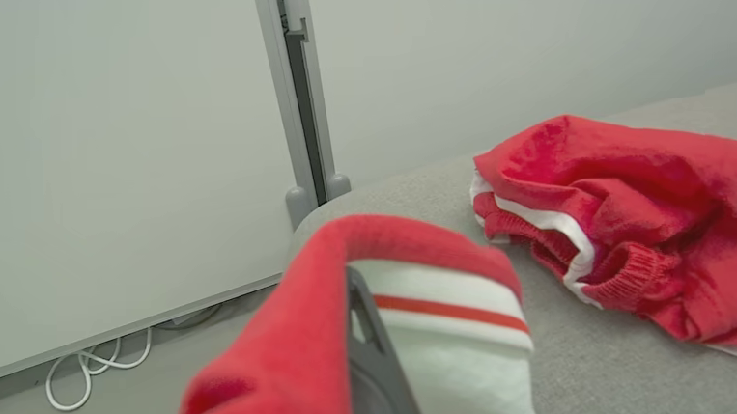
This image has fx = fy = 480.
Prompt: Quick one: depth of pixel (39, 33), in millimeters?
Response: Roughly 596 millimeters.

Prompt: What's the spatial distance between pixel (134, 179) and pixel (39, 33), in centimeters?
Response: Roughly 22.7 centimeters.

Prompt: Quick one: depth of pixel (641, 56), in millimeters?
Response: Roughly 979 millimeters.

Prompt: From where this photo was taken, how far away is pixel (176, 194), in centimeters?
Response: Roughly 74.8 centimeters.

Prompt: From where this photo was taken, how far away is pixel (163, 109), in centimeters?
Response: Roughly 69.3 centimeters.

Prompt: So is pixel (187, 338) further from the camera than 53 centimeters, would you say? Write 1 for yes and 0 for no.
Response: 1

